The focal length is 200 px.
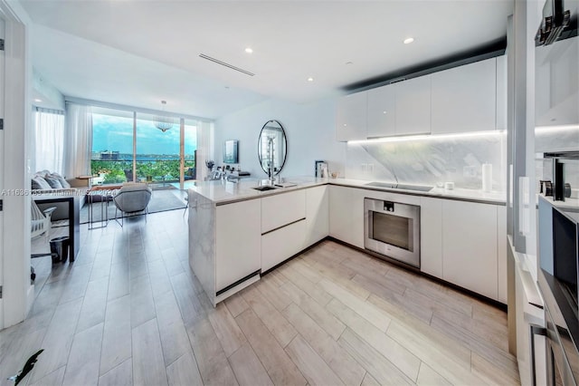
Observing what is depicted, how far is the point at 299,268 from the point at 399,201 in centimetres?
139

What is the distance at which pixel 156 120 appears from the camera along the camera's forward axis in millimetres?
6223

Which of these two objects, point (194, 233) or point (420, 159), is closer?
point (194, 233)

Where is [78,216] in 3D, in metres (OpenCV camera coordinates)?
(-3.00, 0.33, 2.89)

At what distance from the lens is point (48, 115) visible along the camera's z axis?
503cm

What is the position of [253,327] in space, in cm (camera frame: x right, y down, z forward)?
(-27, 103, 156)

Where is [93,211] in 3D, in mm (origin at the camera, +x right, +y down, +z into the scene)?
(-4659, 441, 4852)

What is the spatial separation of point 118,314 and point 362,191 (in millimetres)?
2748

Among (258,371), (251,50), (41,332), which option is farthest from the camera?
(251,50)

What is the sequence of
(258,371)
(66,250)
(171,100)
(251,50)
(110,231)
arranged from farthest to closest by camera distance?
1. (171,100)
2. (110,231)
3. (66,250)
4. (251,50)
5. (258,371)

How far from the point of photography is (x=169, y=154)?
7.67 metres

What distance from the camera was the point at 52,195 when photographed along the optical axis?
2.58 meters

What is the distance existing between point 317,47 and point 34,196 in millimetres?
3722

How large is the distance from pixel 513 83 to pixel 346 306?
1.92 m

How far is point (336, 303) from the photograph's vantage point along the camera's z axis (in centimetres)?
184

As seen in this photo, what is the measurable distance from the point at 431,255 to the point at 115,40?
3787 millimetres

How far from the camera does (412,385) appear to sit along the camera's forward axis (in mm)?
1159

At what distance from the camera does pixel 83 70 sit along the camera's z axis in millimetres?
3607

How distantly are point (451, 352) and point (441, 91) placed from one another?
2378 millimetres

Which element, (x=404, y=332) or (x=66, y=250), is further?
(x=66, y=250)

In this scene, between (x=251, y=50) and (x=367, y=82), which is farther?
(x=367, y=82)

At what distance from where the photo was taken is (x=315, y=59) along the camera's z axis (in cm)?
227

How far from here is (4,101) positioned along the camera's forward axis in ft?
4.90
